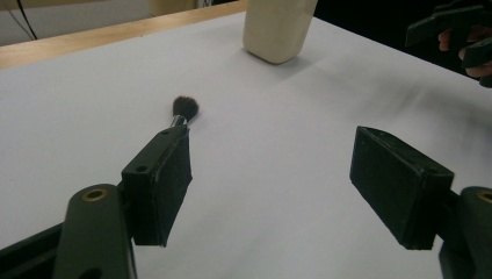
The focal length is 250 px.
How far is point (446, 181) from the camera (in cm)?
6.8
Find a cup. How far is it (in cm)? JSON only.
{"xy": [277, 29], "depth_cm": 35.1}
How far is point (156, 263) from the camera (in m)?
0.166
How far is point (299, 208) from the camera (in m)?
0.214
